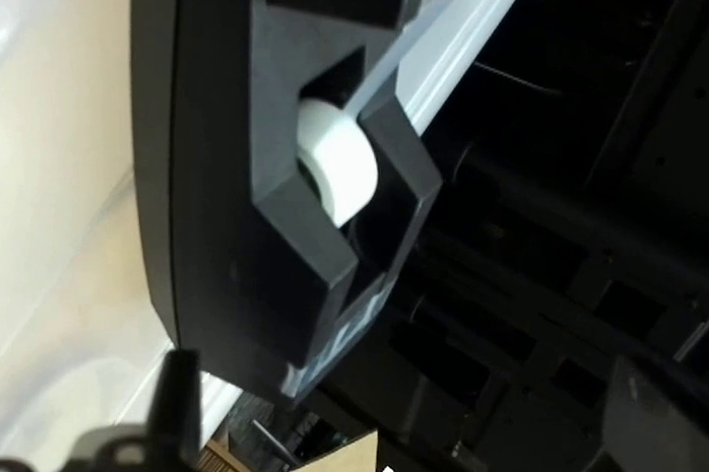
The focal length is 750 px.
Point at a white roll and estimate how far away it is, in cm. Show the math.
Pixel: (337, 162)
Endpoints: (306, 98), (363, 207)
Span in the image = √((363 − 306)² + (207 − 98)²) = 123 px
Actual span ≈ 3.5 cm
Distance = focal length × actual span ÷ span in the image = 750 × 3.5 ÷ 123 = 21.3 cm
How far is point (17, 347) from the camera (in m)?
0.233
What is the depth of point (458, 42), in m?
0.379
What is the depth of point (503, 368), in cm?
95.4
